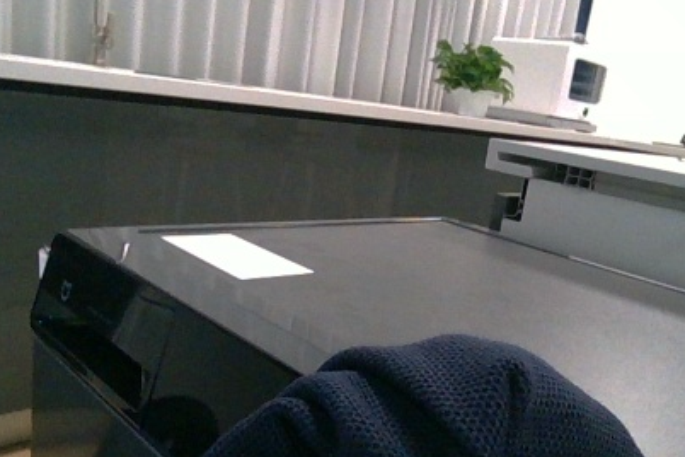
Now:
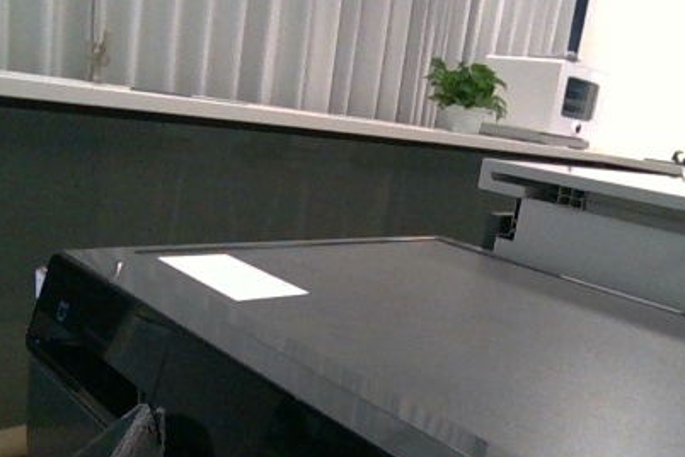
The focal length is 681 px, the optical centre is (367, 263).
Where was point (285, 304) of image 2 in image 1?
[291, 283]
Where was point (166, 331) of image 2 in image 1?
[171, 310]
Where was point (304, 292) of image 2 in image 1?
[309, 271]
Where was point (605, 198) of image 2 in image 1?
[614, 178]
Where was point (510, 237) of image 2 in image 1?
[517, 218]
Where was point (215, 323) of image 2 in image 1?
[221, 302]
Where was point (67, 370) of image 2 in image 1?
[72, 351]
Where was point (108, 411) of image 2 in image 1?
[114, 393]
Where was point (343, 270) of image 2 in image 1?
[349, 250]
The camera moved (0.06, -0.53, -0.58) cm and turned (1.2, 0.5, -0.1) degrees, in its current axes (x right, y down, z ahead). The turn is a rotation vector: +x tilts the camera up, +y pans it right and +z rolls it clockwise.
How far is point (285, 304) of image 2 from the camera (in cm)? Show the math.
In image 1: (291, 283)
Lens distortion: small
Without the rotation = (291, 283) rotated by (-1.2, -0.5, 0.1) degrees = (285, 297)
Disparity in y = 297 - 304 = -7 px, too small to triangulate
Estimated depth: about 54.0 cm
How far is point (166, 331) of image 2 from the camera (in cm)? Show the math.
In image 1: (171, 310)
Lens distortion: small
Without the rotation = (171, 310) rotated by (-1.2, -0.5, 0.1) degrees = (164, 324)
Disparity in y = 324 - 331 = -7 px, too small to triangulate
Estimated depth: about 46.0 cm
